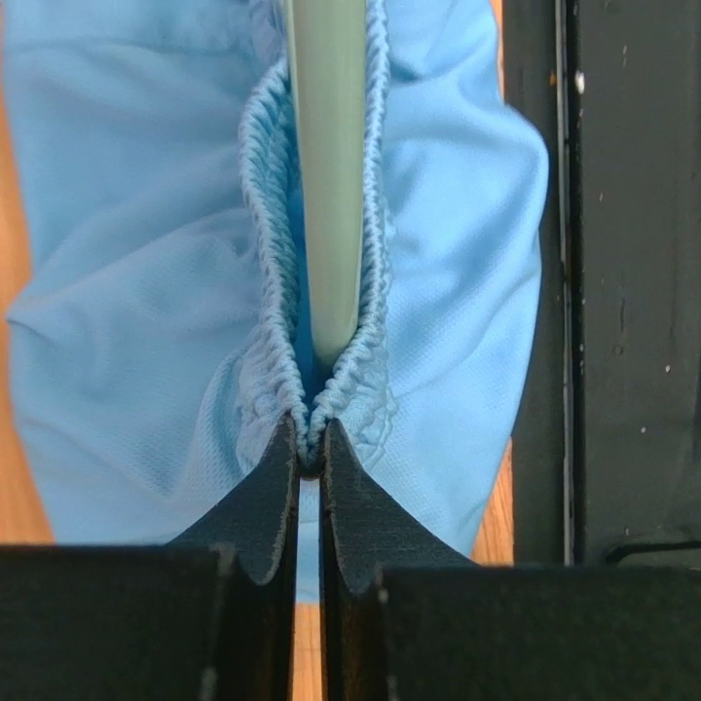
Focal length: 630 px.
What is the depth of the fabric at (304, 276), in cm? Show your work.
Actual span ≈ 20.4 cm
Endpoints: (32, 276), (538, 276)
Apparent span = 538 - 32 = 506 px
Distance = focal length · actual span / apparent span = 630 · 20.4 / 506 = 25.4 cm
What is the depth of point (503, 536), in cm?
28.8
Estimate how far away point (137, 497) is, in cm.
24.3
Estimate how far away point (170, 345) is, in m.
0.238
